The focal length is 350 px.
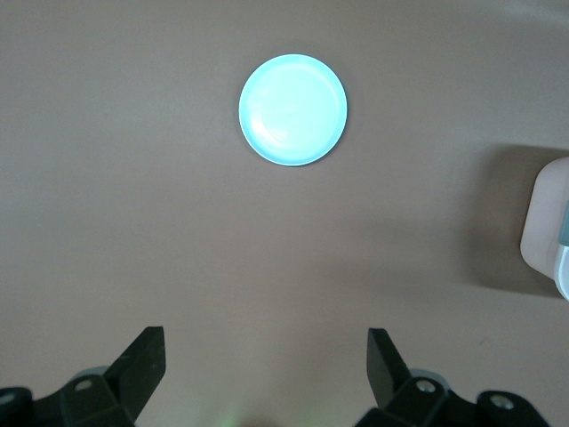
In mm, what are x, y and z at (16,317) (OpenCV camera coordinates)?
(-559, 206, 706)

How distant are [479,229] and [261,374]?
497 millimetres

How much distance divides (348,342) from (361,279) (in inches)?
4.98

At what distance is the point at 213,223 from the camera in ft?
2.119

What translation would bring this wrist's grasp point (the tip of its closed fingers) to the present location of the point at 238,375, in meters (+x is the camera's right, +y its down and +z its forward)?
(-0.087, 0.256, 0.524)

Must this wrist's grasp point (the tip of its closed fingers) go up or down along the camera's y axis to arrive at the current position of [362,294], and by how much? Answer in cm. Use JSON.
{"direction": "down", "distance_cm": 8.3}

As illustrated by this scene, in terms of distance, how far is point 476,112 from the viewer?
0.583 m

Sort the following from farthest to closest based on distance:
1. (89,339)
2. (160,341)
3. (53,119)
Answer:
(89,339)
(53,119)
(160,341)

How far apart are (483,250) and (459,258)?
0.044 metres

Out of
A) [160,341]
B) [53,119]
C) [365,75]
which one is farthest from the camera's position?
[53,119]

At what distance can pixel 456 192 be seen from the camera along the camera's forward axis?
605mm

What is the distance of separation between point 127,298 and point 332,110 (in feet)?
1.742

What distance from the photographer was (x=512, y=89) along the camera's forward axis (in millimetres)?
574

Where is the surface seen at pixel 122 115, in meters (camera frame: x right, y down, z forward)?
(-0.303, -0.187, 0.628)

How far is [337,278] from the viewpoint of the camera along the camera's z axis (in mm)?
644

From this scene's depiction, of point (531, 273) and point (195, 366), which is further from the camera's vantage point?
point (195, 366)

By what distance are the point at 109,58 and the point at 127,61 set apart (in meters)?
0.034

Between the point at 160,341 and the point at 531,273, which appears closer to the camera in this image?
the point at 160,341

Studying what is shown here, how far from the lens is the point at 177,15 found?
59.6 centimetres

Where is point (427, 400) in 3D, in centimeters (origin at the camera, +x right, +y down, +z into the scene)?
(4.0, 5.3, 9.8)

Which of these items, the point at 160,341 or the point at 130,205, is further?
the point at 130,205

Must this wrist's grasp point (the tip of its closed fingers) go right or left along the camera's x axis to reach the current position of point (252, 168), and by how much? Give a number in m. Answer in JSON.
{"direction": "left", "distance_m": 0.054}

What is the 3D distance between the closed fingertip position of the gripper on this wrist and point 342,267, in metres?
0.490

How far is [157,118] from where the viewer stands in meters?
0.624

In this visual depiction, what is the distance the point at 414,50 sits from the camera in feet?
1.890

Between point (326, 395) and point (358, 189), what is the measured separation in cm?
41.1

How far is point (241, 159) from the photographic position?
0.624 m
